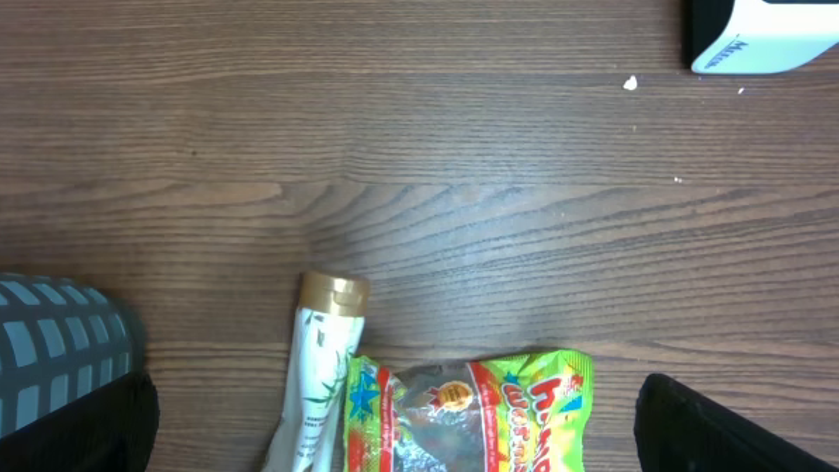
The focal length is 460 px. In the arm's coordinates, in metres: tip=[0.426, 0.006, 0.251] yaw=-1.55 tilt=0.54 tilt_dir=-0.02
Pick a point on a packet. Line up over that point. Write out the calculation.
Packet: pixel (465, 424)
Going straight down, the gripper lands at: (382, 308)
Offset right in the picture ≈ 0.057 m
Offset up in the picture ≈ -0.074 m
Picture right, in the arm's axes = (cos(yaw), sin(yaw)) = (cos(-1.55), sin(-1.55)) = (0.021, -1.000)
Picture up, in the arm's axes = (-sin(yaw), cos(yaw)) = (1.000, 0.021)
Move = offset right · picture right + offset up · picture up = 0.057 · (0.021, -1.000) + (-0.074) · (1.000, 0.021) = (-0.073, -0.059) m
Goal = tip + move = (0.426, 0.006) + (-0.073, -0.059) = (0.353, -0.053) m
Distance to move = √((-0.073)² + (-0.059)²) = 0.094 m
Lined up before the move (within 0.02 m)? 0.094 ≥ 0.02, so no
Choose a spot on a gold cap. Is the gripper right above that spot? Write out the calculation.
Gold cap: pixel (335, 292)
Going straight down, the gripper lands at: (382, 308)
Offset right in the picture ≈ -0.031 m
Offset up in the picture ≈ 0.014 m
Picture right, in the arm's axes = (cos(yaw), sin(yaw)) = (cos(-1.55), sin(-1.55)) = (0.021, -1.000)
Picture up, in the arm's axes = (-sin(yaw), cos(yaw)) = (1.000, 0.021)
Move = offset right · picture right + offset up · picture up = -0.031 · (0.021, -1.000) + 0.014 · (1.000, 0.021) = (0.013, 0.031) m
Goal = tip + move = (0.426, 0.006) + (0.013, 0.031) = (0.439, 0.037) m
Distance to move = √(0.013² + 0.031²) = 0.034 m
Lined up (within 0.02 m)? 0.034 ≥ 0.02, so no
